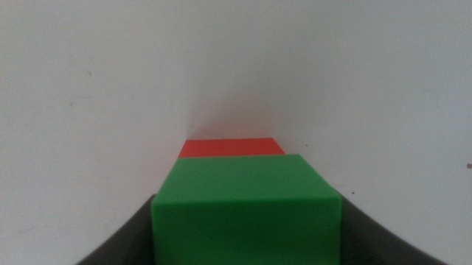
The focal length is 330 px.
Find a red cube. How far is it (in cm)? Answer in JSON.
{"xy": [230, 148], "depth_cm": 17.1}
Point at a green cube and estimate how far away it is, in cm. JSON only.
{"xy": [247, 210], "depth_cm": 9.3}
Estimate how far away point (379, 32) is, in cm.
18.1
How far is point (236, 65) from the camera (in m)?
0.18
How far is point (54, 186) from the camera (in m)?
0.18
